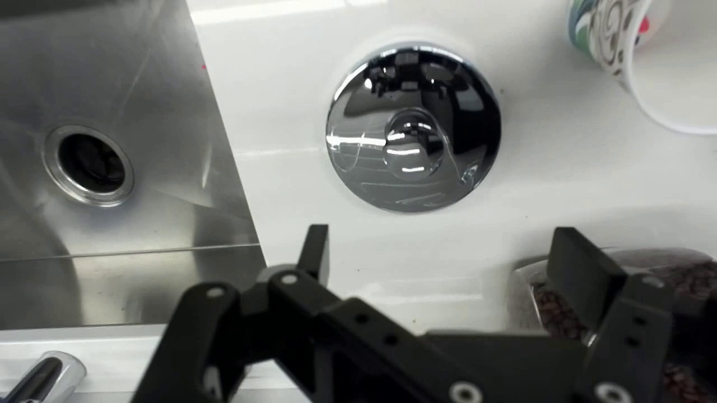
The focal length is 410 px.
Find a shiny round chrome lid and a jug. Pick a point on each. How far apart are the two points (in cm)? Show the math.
Shiny round chrome lid: at (414, 190), depth: about 31.5 cm
Jug: at (687, 277), depth: about 27.1 cm
Difference in the image plane: about 18.3 cm
Depth difference = 31.5 - 27.1 = 4.4 cm
Distance = sqrt(difference in the image plane^2 + depth difference^2) = sqrt(18.3^2 + 4.4^2) = 18.8 cm
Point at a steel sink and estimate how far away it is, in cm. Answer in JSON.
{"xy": [140, 235], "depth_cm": 60.5}
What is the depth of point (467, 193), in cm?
31.1
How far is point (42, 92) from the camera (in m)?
0.505
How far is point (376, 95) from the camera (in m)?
0.283
